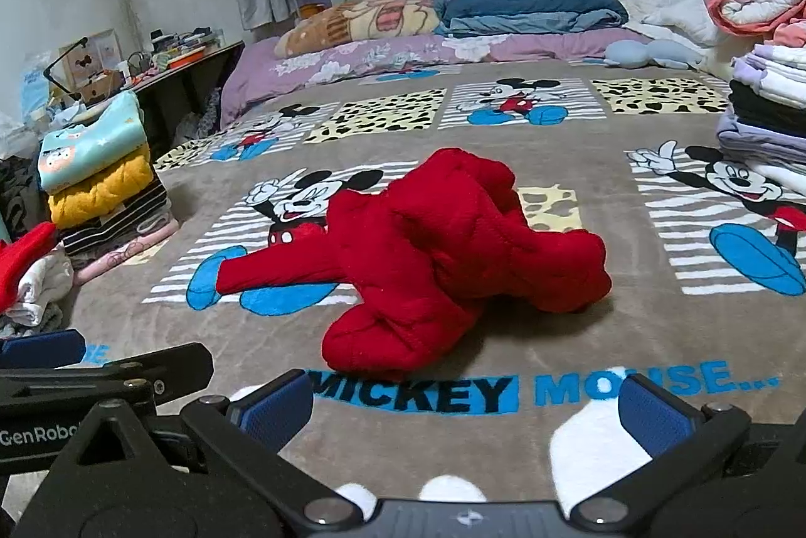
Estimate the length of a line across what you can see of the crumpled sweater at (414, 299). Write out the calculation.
True size ≈ 12.3 cm
Opposite edges: (376, 194), (437, 360)
Size in pixels = √((437 − 376)² + (360 − 194)²) = 177 px
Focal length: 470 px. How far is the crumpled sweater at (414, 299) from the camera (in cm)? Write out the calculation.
Distance = focal length × true size ÷ size in pixels = 470 × 12.3 ÷ 177 = 32.7 cm
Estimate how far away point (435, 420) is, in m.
0.312
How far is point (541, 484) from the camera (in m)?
0.262
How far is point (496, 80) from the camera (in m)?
1.087
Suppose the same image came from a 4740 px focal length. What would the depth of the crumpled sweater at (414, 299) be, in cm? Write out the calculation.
Distance = focal length × true size ÷ size in pixels = 4740 × 12.3 ÷ 177 = 329.4 cm
